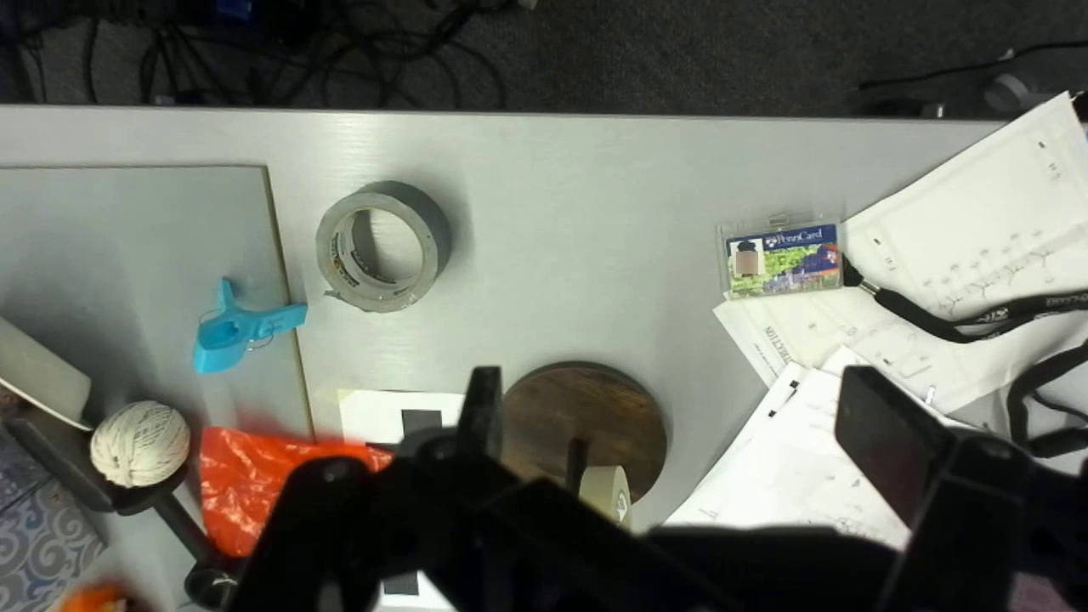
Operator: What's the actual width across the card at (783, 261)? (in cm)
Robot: 5.2 centimetres
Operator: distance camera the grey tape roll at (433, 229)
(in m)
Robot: 0.513 metres
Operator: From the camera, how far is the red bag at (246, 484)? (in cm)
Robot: 63.6 centimetres
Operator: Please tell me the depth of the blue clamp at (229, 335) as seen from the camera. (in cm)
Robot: 52.9 centimetres
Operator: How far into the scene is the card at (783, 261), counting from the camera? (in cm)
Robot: 51.9 centimetres
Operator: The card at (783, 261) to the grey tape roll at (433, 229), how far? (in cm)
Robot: 29.1 centimetres
